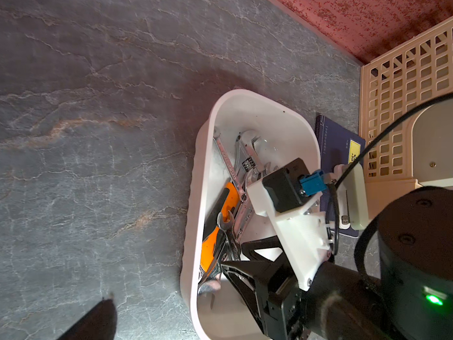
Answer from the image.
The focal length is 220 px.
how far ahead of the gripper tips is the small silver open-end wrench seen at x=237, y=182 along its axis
Around 19.5 centimetres to go.
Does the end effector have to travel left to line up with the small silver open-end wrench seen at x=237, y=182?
no
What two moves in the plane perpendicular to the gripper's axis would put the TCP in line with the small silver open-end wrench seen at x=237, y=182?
Move the gripper 2.2 centimetres right and 3.8 centimetres down.
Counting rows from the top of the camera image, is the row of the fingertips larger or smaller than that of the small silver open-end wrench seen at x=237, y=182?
The row number is larger for the fingertips.
